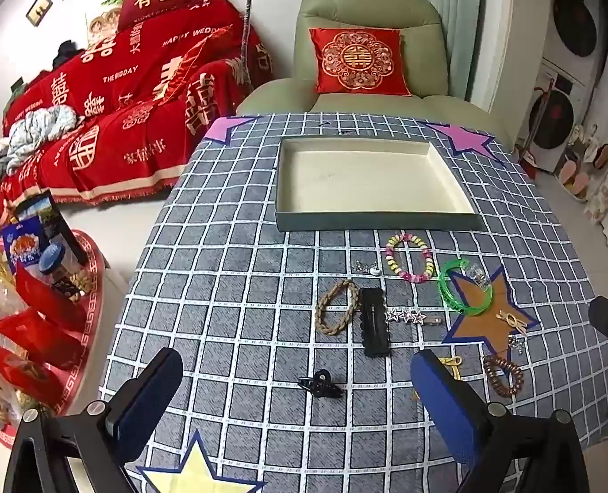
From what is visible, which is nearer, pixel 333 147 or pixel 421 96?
pixel 333 147

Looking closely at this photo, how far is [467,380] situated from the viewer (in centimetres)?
22.7

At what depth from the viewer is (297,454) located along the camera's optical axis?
0.634ft

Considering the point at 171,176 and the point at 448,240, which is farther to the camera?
the point at 171,176

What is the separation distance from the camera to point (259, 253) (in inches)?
13.49

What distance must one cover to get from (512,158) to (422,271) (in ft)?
1.665

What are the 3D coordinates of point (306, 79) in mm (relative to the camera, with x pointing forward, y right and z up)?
(1143, 18, 813)

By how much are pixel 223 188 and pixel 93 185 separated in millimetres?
1261

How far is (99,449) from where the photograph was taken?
1.60 inches

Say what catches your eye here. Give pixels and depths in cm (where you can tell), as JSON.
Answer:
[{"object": "black hair clip", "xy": [374, 321], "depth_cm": 27.4}, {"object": "bead bracelet", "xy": [409, 257]}, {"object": "red-covered sofa", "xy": [115, 116], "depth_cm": 105.9}, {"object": "green bangle", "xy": [465, 290]}, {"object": "low red table", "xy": [91, 312], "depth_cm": 50.5}, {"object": "shallow cream-lined tray", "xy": [292, 224], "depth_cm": 35.3}]

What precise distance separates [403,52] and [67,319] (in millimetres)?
1587

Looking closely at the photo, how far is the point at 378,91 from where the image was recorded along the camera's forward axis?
0.995 m

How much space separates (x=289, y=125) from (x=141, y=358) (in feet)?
1.763

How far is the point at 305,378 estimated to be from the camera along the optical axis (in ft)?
0.789

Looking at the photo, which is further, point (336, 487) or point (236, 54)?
point (236, 54)

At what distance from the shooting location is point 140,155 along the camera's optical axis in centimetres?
106.0

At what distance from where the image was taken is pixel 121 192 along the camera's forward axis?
3.923 ft

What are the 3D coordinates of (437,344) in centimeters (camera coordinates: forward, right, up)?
(25.6, 14.5, -10.2)
